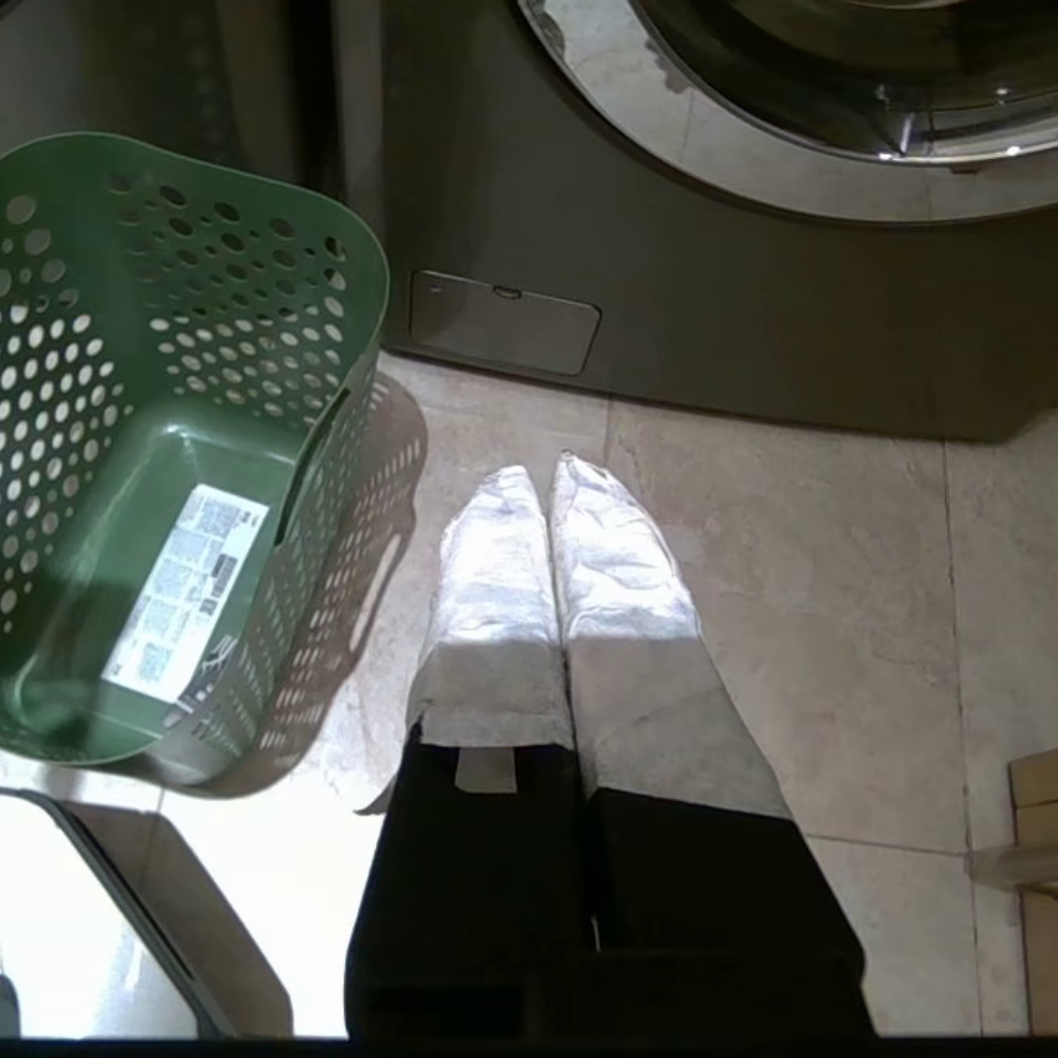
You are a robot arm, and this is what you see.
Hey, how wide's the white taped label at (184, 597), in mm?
70 millimeters.

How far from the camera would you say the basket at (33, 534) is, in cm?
77.6 centimeters.

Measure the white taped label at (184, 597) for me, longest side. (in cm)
19.1 centimeters.

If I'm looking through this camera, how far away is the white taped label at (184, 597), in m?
0.835 meters.

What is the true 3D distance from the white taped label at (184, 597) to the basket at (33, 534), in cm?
13.3 centimeters.

